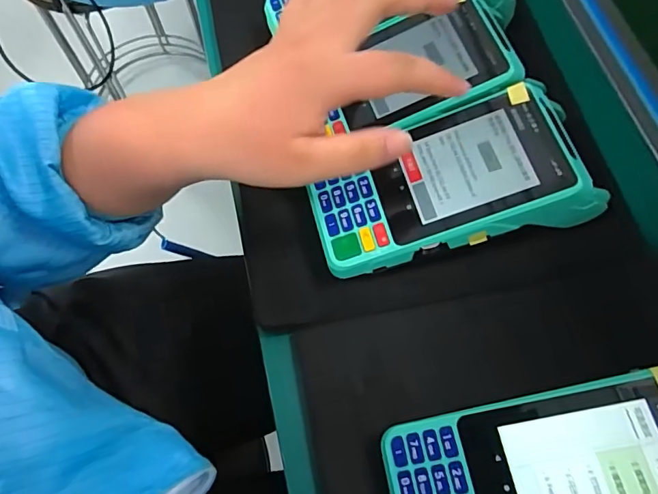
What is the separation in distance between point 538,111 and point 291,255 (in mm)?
165

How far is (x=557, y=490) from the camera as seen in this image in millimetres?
212

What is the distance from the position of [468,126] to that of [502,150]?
0.025 metres

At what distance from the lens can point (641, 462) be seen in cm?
20.6

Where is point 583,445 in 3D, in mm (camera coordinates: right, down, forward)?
(115, 90, 214)

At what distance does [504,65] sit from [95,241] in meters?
0.257

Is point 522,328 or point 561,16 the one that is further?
point 561,16

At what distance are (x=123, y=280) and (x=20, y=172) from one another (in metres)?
0.244

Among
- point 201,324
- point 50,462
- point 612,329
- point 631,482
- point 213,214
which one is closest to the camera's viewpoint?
point 50,462

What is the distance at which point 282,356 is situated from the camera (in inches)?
11.34

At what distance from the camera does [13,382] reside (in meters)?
0.181

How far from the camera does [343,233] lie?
0.274m

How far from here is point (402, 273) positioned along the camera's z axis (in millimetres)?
294

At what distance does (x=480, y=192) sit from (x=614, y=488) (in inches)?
5.95

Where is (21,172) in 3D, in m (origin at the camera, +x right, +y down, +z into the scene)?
(-0.163, -0.039, 0.251)

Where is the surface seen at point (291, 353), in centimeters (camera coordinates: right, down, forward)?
(-2.3, 6.5, 28.8)

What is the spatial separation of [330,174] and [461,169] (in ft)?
0.274

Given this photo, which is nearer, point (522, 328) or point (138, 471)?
point (138, 471)

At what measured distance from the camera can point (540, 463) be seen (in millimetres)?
218

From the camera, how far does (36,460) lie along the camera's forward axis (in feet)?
0.583

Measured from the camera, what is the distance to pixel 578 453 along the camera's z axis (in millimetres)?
214

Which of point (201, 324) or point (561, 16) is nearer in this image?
point (561, 16)

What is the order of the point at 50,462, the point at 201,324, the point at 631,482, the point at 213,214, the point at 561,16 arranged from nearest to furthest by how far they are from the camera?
the point at 50,462, the point at 631,482, the point at 561,16, the point at 201,324, the point at 213,214
